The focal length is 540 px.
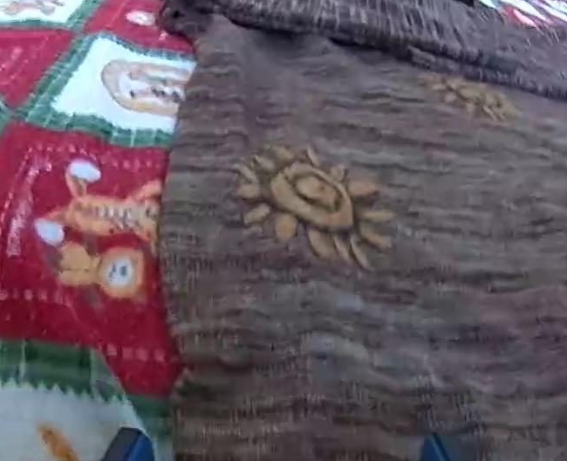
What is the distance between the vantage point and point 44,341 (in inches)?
4.63

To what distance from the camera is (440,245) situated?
176 millimetres

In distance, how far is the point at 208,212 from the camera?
0.530 ft

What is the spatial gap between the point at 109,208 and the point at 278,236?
0.053m

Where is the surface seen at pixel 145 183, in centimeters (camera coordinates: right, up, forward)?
(-4.5, 1.6, 16.9)

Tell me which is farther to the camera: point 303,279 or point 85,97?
point 85,97

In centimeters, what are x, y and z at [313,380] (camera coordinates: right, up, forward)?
(0.8, -3.7, 12.9)

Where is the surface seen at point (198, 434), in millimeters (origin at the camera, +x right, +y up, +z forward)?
(-20, -46, 113)

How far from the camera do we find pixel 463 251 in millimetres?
177

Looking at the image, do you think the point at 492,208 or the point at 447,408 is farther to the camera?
the point at 492,208

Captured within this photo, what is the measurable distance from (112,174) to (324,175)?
7.2cm

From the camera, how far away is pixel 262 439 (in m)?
0.115

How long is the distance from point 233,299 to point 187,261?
0.70 inches

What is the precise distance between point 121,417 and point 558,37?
498mm

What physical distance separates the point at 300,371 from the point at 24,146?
0.118 metres

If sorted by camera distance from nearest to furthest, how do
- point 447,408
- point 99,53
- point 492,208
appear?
1. point 447,408
2. point 492,208
3. point 99,53

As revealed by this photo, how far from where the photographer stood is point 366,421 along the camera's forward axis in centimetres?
12.5

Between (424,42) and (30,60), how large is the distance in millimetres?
216

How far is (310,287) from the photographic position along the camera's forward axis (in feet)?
0.487

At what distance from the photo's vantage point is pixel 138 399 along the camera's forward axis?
116mm

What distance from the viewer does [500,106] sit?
0.275 meters

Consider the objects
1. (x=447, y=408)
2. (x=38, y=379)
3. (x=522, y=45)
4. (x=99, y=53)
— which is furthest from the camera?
(x=522, y=45)

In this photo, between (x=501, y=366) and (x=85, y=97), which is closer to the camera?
(x=501, y=366)
